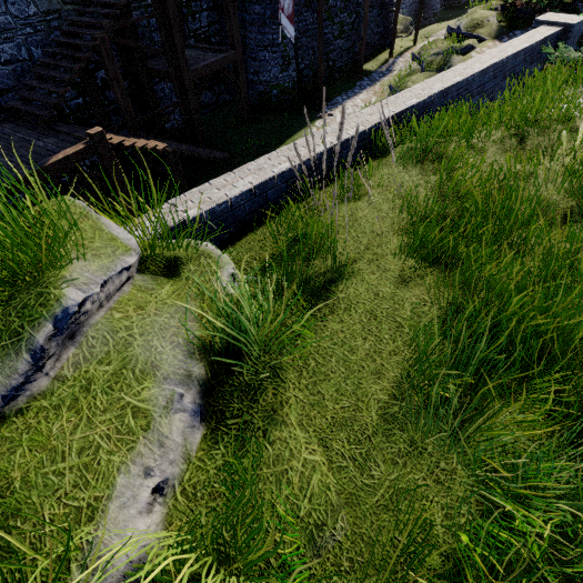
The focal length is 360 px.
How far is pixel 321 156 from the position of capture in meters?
4.98

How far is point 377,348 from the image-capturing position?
270 cm

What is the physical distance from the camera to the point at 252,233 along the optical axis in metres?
4.53

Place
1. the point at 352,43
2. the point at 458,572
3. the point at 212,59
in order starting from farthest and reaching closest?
the point at 352,43 > the point at 212,59 > the point at 458,572

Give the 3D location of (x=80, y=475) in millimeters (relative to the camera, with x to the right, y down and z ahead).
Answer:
(-1012, 879, 1757)

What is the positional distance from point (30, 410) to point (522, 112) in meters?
6.34

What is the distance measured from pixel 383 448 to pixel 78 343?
194 centimetres

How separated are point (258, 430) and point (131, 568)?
861 mm

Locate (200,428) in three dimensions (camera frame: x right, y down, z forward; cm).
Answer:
(-56, 84, 225)

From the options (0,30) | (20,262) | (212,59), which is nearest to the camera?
(20,262)

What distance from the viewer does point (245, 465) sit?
6.94ft

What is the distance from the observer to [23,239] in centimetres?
199

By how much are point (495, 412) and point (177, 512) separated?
6.17 feet

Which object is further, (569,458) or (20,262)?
(20,262)

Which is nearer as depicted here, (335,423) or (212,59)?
(335,423)

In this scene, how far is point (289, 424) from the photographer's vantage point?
7.57 feet

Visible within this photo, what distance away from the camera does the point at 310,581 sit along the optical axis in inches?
72.5

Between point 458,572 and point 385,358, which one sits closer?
point 458,572

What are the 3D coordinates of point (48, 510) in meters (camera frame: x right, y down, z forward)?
(-1.08, 0.97, 1.64)

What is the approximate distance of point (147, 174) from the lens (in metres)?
12.7

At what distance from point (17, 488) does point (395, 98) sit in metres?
6.91

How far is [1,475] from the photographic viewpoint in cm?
169

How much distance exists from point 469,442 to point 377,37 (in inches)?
1031
